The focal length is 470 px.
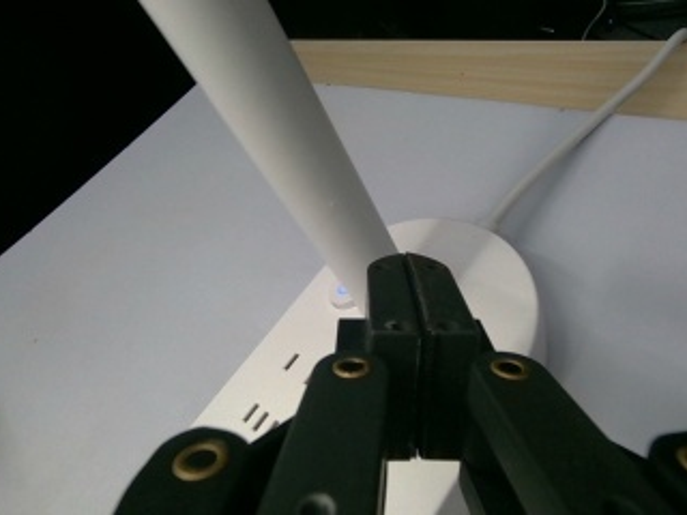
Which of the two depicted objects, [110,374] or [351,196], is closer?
[351,196]

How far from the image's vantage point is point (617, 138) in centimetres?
22.7

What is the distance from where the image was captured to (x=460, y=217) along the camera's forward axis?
0.780 feet

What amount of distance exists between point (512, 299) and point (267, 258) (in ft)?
0.520

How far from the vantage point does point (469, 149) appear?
0.877ft

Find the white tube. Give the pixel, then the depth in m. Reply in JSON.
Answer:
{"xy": [275, 138], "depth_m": 0.110}

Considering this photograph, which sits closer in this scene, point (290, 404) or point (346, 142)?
point (290, 404)

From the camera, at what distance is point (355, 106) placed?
0.349 m

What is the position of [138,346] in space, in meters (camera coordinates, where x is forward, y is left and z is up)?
(0.281, 0.122, -0.053)

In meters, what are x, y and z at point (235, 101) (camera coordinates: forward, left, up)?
(0.104, 0.024, 0.034)

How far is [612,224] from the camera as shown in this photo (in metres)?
0.199

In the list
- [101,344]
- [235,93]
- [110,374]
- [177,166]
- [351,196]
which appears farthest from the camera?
[177,166]

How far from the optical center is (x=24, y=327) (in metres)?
0.351

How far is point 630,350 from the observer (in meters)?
0.164

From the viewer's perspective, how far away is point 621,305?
6.91 inches

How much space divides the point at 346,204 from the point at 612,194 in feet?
0.481

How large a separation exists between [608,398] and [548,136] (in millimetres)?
146

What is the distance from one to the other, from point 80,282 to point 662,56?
41.4cm
